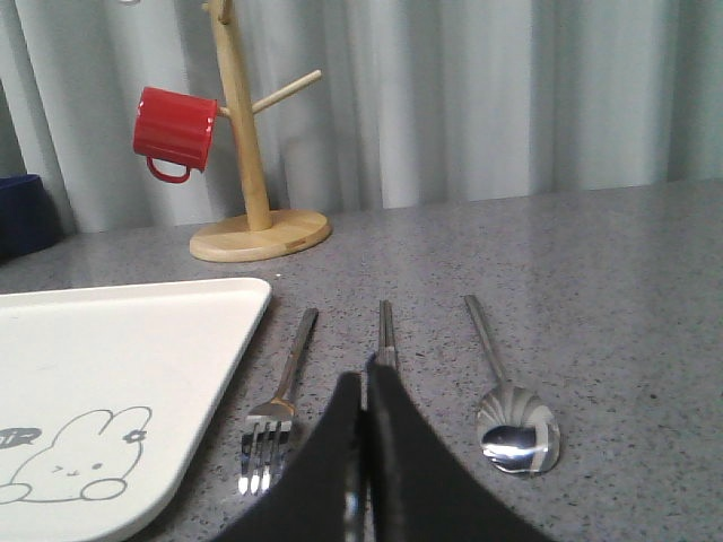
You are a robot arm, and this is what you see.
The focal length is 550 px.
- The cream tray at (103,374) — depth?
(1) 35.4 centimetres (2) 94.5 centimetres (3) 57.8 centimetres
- (1) 35.4 centimetres
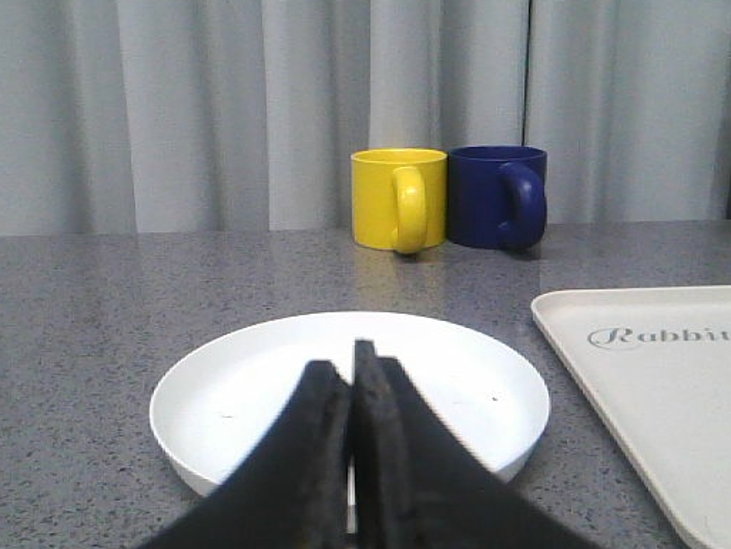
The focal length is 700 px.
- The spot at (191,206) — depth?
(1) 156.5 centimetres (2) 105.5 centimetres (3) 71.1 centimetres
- (3) 71.1 centimetres
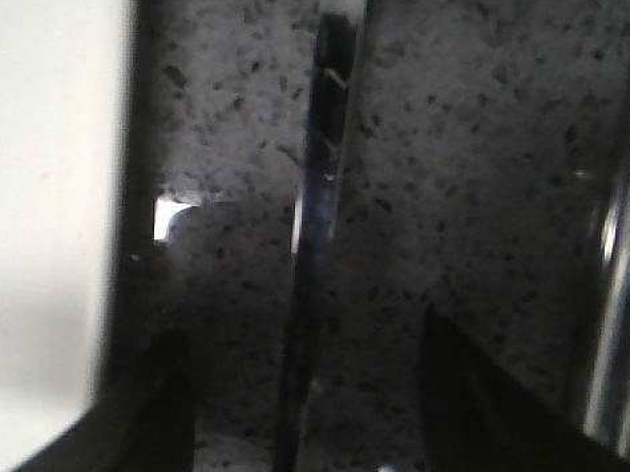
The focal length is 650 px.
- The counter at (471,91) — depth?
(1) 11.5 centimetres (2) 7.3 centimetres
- (1) 11.5 centimetres
